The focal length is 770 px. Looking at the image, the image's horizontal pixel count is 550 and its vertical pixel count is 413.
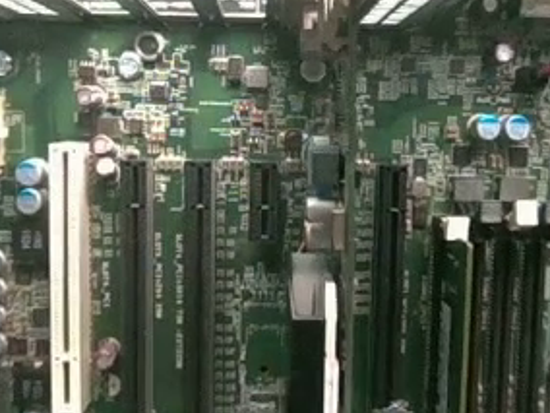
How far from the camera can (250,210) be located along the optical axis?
0.805 feet

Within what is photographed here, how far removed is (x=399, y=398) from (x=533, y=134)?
9.7 cm

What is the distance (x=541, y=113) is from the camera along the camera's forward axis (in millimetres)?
247

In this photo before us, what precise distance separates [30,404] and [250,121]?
0.386 feet

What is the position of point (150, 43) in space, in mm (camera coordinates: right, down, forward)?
(-40, -52, 244)

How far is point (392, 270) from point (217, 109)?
3.01 inches

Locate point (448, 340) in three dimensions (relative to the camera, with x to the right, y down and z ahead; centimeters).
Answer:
(5.4, 4.1, 23.6)

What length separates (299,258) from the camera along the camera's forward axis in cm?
19.2

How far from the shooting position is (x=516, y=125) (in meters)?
0.241

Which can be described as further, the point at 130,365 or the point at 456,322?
the point at 130,365

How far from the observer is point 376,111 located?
247mm

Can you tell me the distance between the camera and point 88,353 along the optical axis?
0.248 meters

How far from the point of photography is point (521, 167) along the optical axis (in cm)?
24.9

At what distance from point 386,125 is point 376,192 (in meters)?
0.022

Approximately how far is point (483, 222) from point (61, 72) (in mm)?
141

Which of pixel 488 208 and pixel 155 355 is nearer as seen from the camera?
pixel 488 208

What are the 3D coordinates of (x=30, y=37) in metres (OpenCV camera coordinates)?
(-0.078, -0.054, 0.243)

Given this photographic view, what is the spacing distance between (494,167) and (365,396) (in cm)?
8.7

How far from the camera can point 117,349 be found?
0.824ft

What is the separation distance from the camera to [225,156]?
248mm
